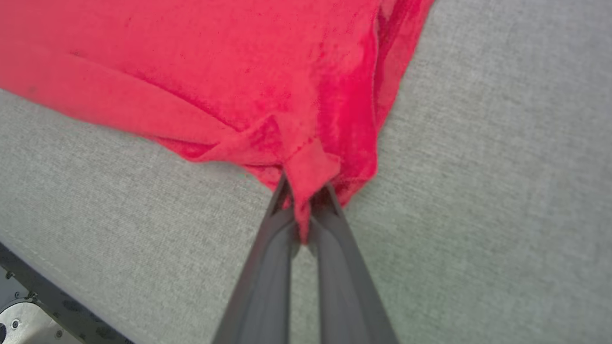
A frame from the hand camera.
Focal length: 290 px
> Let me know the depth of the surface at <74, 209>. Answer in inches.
5.4 in.
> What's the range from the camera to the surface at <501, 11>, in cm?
13.7 cm.
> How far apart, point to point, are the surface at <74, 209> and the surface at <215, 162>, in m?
0.077 m.
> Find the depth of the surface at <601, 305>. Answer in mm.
111 mm.
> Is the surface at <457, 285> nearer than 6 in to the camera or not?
Yes.
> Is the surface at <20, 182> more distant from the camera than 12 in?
No.
